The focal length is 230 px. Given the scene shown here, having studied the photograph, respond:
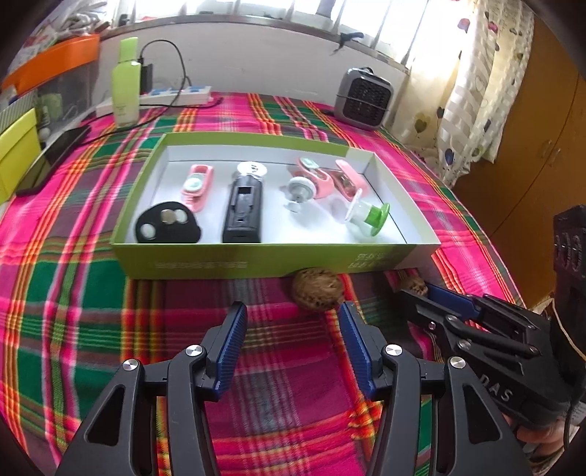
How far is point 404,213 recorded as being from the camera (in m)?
0.208

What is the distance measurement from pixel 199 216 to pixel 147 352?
0.109 metres

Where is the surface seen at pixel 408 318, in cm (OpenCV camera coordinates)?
(7.9, 4.8, 13.5)

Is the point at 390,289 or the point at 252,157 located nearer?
the point at 390,289

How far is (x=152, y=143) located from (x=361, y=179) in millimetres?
256

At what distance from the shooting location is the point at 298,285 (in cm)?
13.0

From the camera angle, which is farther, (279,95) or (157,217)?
(279,95)

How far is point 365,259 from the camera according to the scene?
0.152m

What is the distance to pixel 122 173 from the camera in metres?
0.180

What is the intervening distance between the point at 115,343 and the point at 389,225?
0.253 m

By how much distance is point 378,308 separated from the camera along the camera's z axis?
6.06 inches

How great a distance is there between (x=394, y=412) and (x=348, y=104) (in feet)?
1.623

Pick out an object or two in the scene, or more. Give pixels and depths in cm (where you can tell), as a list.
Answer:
- small heater (363, 98): 37.6 cm
- green box (256, 258): 12.7 cm
- green bottle (126, 84)
- black case (243, 209): 15.3 cm
- black disc (167, 223): 12.5 cm

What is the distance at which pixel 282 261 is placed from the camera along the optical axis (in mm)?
134

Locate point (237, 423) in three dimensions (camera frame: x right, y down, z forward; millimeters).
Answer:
(-29, 90, 88)

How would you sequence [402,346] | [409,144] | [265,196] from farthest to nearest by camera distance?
[409,144]
[265,196]
[402,346]

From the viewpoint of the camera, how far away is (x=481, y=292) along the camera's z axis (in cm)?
19.5

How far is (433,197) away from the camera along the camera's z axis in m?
0.308
